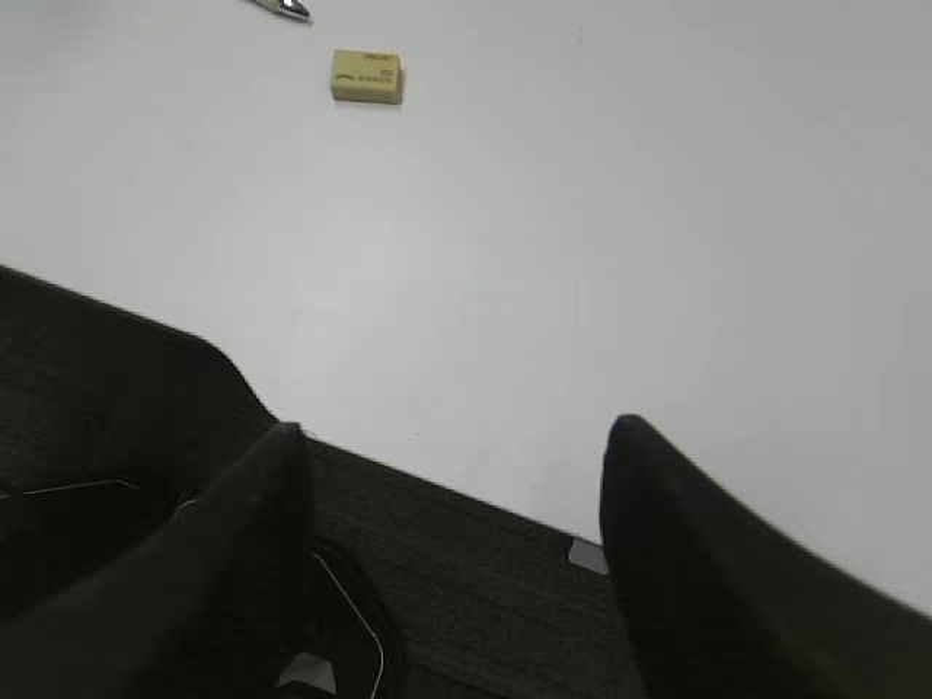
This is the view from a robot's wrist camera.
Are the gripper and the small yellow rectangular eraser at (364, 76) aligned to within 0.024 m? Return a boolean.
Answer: False
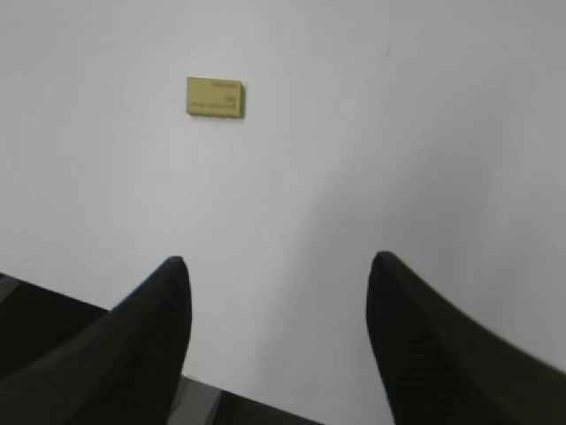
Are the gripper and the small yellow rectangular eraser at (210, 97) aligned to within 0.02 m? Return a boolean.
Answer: False
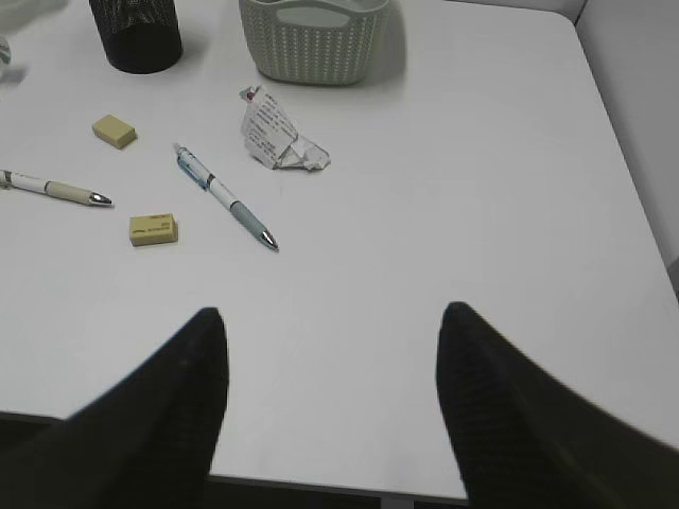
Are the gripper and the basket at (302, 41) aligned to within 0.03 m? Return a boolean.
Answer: False
